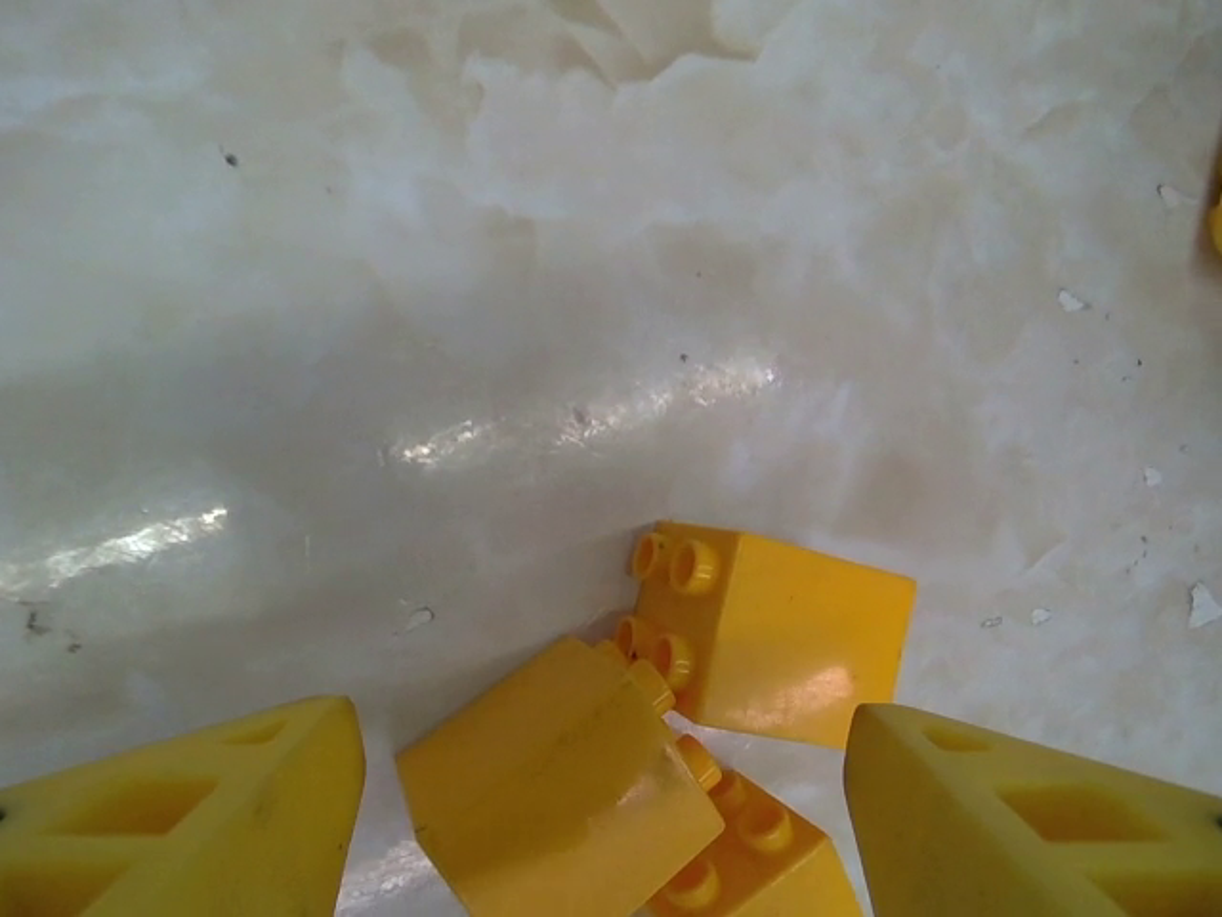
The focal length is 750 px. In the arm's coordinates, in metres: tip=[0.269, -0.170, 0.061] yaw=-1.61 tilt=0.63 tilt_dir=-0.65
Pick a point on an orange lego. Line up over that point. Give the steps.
Orange lego: at (770, 639)
Spot straight below the gripper: (534, 686)
Error right in the image ≈ 0.037 m
Error up in the image ≈ 0.007 m
Image right, in the arm's axes = (cos(yaw), sin(yaw)) = (cos(-1.61), sin(-1.61)) = (-0.039, -0.999)
Image up, in the arm's axes = (-sin(yaw), cos(yaw)) = (0.999, -0.039)
Move = error right × image right + error up × image up = 0.037 × (-0.039, -0.999) + 0.007 × (0.999, -0.039) = (0.006, -0.037) m
Target = tip + move = (0.269, -0.170) + (0.006, -0.037) = (0.275, -0.207) m
Distance to move = √(0.006² + (-0.037)²) = 0.037 m
Already lined up (within 0.02 m)? 0.037 ≥ 0.02, so no
